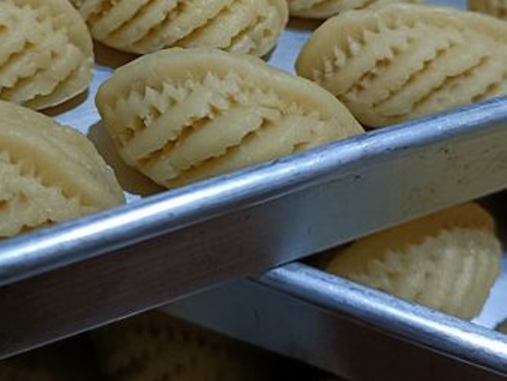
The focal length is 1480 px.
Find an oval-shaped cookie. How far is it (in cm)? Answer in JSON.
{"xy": [213, 114], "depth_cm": 34.9}
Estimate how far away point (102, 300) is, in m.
0.31
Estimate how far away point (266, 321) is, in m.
0.34
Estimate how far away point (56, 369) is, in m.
0.36
